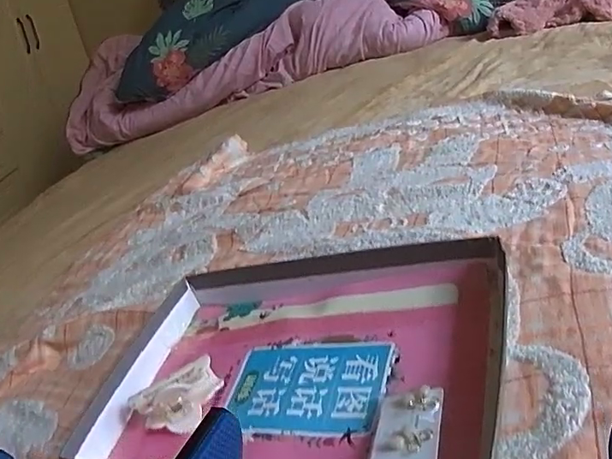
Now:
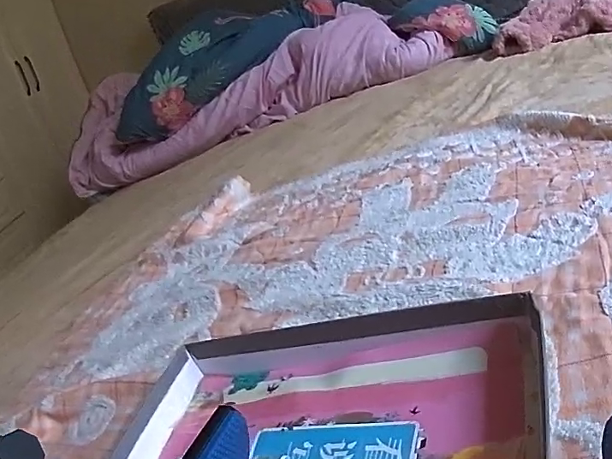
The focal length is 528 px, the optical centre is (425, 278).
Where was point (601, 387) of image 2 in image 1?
[556, 319]
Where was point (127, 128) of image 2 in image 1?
[126, 87]
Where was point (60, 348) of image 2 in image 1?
[59, 288]
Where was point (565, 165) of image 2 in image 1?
[543, 138]
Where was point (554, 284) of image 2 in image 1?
[522, 236]
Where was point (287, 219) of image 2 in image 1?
[281, 175]
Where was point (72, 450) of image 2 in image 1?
[71, 374]
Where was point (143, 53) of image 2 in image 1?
[145, 16]
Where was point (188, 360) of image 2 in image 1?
[187, 290]
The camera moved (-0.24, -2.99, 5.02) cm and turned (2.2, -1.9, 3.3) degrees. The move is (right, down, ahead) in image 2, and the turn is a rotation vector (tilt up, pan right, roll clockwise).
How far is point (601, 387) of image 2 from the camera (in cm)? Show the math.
In image 1: (556, 319)
Lens distortion: too large to triangulate
Depth by eye ~ 30.7 cm
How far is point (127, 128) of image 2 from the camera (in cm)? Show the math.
In image 1: (126, 87)
Lens distortion: too large to triangulate
Depth by eye ~ 141.1 cm
